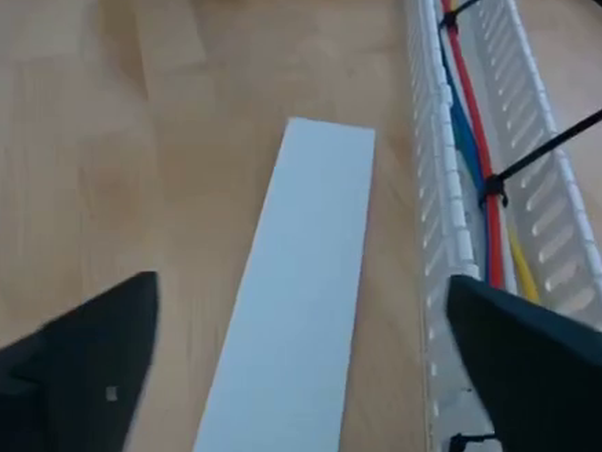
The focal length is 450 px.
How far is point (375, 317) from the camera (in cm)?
19.7
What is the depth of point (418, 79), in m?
0.271
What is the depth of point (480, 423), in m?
0.151
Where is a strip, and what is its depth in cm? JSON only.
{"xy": [274, 404], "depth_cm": 17.7}
